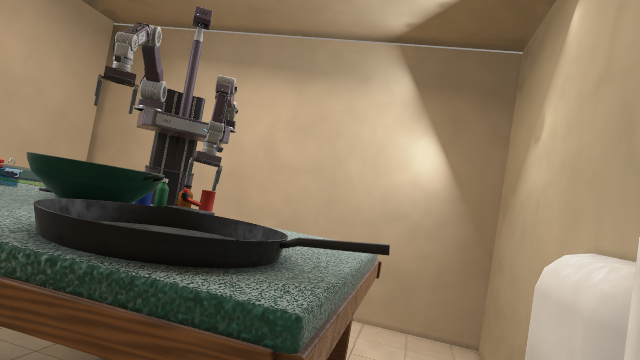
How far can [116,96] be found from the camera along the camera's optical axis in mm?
3758

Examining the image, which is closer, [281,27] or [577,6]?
[577,6]

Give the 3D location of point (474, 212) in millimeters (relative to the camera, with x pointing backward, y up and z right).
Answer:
(-2956, -240, 1140)

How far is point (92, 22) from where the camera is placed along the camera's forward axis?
3.54 metres

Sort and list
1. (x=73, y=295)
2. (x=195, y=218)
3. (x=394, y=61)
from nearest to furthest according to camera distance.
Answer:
(x=73, y=295) → (x=195, y=218) → (x=394, y=61)

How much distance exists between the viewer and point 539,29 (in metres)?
2.53

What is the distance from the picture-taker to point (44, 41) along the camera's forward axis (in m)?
3.13

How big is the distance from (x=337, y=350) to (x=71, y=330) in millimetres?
1146

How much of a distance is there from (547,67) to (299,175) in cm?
187.6

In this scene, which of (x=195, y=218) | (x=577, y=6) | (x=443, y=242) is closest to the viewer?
(x=195, y=218)

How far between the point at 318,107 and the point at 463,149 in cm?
118.7

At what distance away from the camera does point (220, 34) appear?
140.45 inches

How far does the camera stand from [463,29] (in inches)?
112.95

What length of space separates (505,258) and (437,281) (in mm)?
631

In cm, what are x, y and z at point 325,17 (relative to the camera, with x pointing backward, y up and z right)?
(-305.0, 123.7, 4.2)

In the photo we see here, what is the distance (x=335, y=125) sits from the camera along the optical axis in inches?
128.11

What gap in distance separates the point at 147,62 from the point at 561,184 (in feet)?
6.31

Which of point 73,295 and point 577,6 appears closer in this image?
point 73,295

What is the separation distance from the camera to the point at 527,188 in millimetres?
2224

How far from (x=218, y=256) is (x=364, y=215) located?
98.27 inches

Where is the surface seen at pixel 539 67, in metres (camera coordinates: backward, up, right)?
(-2.379, 0.668, 1.303)

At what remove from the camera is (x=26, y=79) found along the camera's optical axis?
3.04 meters

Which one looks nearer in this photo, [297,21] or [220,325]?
[220,325]
